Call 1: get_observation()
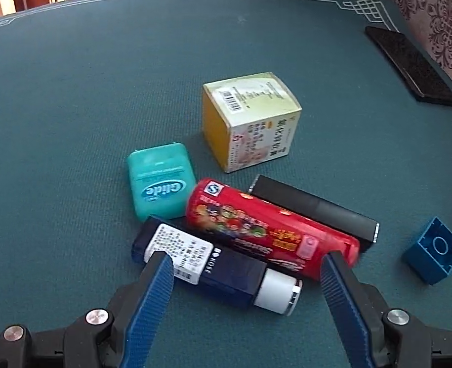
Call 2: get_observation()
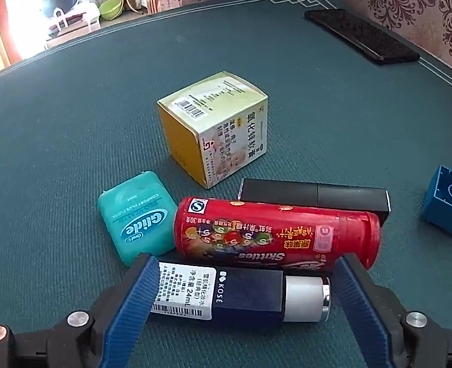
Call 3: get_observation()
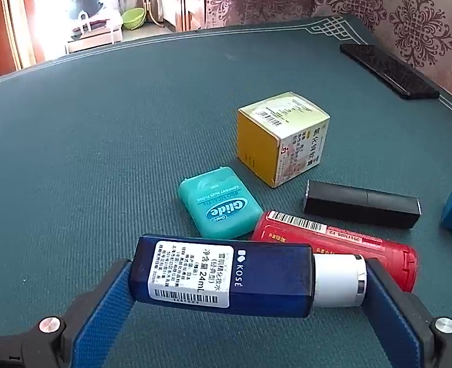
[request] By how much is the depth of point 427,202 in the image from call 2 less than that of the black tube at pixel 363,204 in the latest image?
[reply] 32 millimeters
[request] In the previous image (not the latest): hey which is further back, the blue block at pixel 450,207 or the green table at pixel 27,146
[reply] the green table
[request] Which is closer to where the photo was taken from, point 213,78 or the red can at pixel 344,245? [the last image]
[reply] the red can at pixel 344,245
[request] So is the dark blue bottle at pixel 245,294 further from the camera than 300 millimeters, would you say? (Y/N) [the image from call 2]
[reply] N
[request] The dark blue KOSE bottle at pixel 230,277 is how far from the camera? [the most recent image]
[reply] 102 millimeters
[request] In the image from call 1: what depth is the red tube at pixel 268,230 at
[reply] 146 millimeters
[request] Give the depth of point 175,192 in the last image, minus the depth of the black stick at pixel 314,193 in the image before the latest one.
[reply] 58 millimeters
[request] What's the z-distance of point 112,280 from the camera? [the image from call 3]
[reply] 95 millimeters
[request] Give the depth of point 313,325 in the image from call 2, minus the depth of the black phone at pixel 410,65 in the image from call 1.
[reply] -187 millimeters
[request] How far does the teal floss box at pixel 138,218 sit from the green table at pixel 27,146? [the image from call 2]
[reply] 162 millimeters
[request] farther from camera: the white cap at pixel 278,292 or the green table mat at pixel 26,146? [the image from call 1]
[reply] the green table mat
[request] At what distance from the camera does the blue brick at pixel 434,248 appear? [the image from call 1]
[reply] 155 millimeters
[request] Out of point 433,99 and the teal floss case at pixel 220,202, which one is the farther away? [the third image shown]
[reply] point 433,99
